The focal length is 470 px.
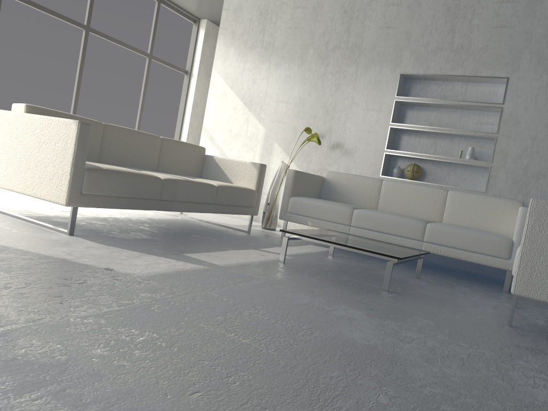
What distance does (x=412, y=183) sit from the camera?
4.13 meters

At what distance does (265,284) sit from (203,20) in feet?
17.7

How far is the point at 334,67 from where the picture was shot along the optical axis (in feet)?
15.7

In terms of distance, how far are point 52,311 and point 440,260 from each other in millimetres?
3562

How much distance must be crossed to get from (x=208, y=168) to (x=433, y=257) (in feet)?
7.06

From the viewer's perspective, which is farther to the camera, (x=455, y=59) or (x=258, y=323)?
(x=455, y=59)

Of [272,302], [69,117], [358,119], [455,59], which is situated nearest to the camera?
[272,302]

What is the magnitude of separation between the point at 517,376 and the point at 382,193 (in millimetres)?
2840

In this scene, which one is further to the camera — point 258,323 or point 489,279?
point 489,279

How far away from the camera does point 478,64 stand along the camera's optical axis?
162 inches

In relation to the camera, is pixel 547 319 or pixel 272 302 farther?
pixel 547 319

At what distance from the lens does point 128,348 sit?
3.79ft

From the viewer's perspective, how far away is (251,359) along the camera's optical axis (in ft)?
4.03

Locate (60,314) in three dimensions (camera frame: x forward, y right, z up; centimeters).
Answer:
(130, -59, -30)

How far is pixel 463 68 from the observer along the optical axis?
164 inches

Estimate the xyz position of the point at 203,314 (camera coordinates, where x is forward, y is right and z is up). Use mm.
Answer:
(1534, -229, -352)

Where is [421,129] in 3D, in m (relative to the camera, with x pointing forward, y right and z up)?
(4.33, 1.34, 0.69)

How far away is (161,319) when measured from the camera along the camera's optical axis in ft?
4.63

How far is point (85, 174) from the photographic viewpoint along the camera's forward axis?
8.07 feet

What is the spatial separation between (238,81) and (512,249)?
3.38 m

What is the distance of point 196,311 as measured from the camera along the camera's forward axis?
1549 mm

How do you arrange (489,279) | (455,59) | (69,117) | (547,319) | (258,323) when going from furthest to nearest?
(455,59), (489,279), (69,117), (547,319), (258,323)

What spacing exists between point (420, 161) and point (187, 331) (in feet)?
12.0
